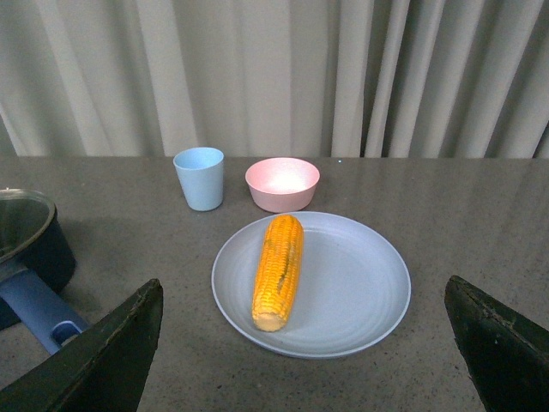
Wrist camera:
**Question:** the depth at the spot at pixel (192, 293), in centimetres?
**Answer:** 40.7 centimetres

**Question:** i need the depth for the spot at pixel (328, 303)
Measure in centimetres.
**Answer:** 38.6 centimetres

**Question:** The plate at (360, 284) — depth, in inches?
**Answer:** 16.1 inches

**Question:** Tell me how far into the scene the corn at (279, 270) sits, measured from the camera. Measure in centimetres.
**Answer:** 36.7 centimetres

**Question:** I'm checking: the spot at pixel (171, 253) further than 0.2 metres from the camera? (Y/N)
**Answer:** Y

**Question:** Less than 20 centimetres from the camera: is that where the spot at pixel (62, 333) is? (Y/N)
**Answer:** N

